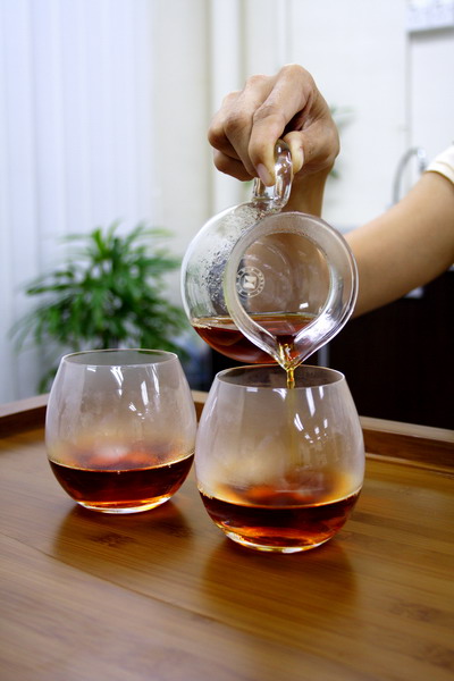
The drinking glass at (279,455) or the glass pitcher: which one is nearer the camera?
Looks like the drinking glass.

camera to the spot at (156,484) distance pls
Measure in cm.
Somewhere near 73.1 centimeters.

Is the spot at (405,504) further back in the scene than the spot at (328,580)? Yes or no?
Yes.

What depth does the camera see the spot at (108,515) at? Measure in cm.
Close to 74.1 centimeters.

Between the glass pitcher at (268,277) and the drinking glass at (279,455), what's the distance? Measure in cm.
It's about 17.5 centimeters.

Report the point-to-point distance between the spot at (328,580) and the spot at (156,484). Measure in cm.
Roughly 13.5 centimeters.

